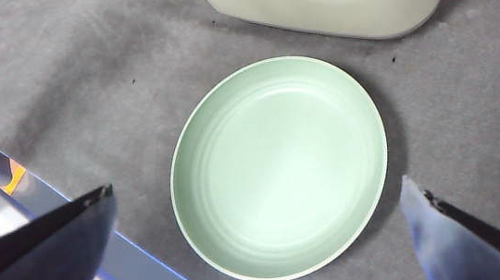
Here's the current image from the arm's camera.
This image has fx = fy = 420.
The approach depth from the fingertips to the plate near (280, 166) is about 22.0 cm.
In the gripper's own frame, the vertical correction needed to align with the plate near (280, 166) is 10.8 cm down.
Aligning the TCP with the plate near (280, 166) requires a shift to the right.
